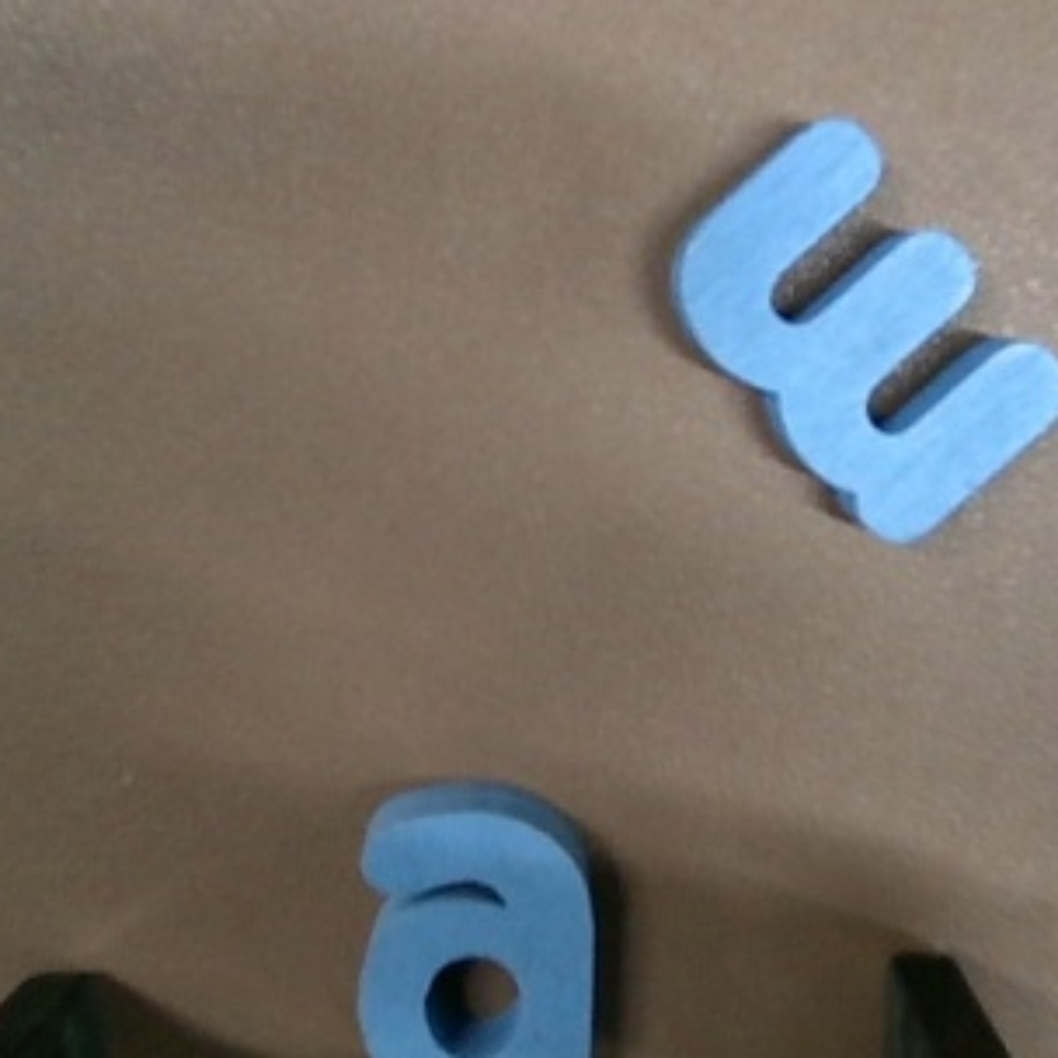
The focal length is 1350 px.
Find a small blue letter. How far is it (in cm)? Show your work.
Pixel: (478, 868)
Edge pixels: (370, 950), (593, 950)
Size in the image = 593 - 370 = 223 px
Real size ≈ 2.2 cm
Depth = focal length × real size / size in the image = 1350 × 2.2 / 223 = 13.3 cm
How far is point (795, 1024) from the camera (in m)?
0.14
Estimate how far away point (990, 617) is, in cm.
13.8
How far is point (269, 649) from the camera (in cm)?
13.6
